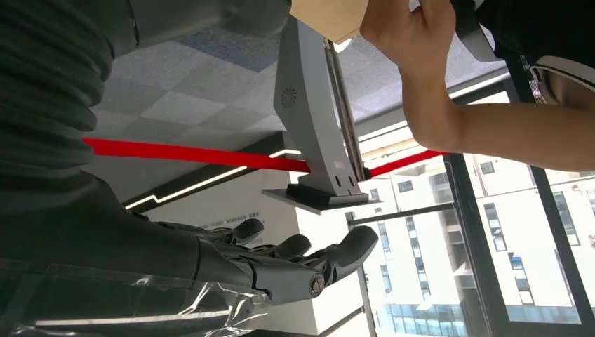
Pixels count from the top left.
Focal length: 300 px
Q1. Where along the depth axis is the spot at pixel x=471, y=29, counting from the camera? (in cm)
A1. 73.8 cm.

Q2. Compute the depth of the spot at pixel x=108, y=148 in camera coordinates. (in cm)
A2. 79.8 cm.

